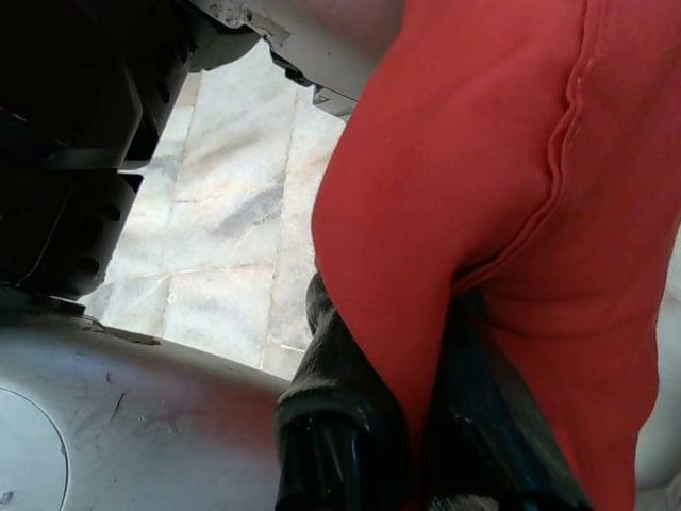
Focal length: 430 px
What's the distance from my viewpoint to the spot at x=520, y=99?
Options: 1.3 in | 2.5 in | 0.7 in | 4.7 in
2.5 in
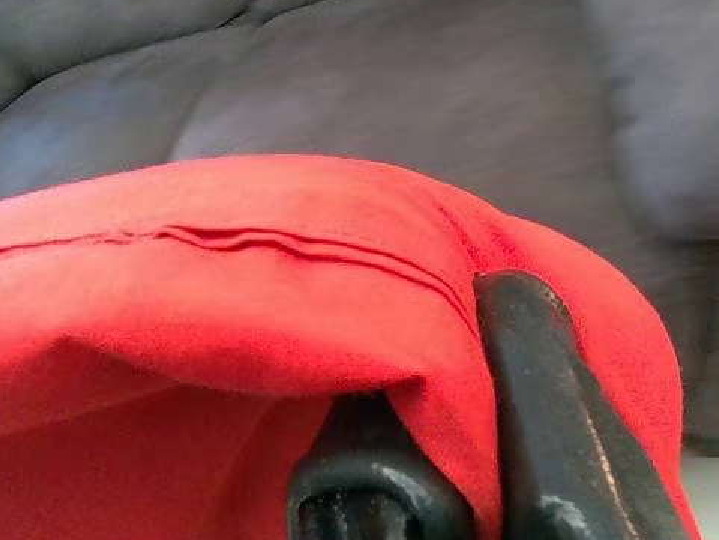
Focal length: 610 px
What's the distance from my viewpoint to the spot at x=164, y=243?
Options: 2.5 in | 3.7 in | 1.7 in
2.5 in
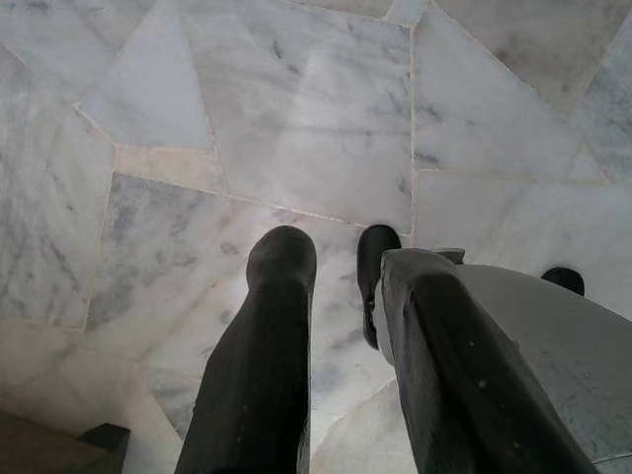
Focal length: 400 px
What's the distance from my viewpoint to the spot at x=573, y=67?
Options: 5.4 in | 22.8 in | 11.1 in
22.8 in
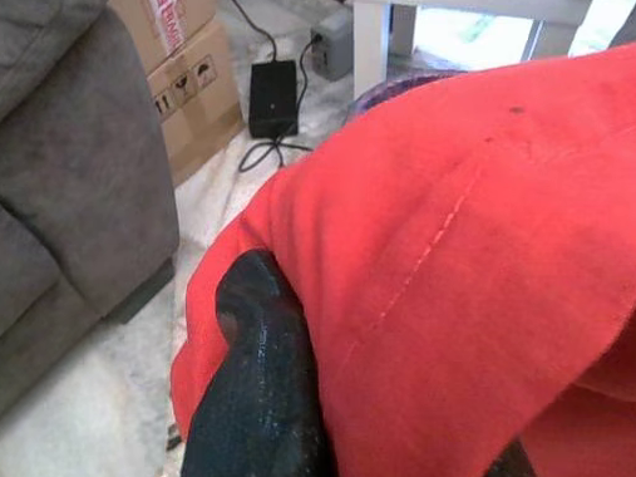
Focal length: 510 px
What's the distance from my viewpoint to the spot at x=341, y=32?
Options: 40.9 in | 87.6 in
40.9 in
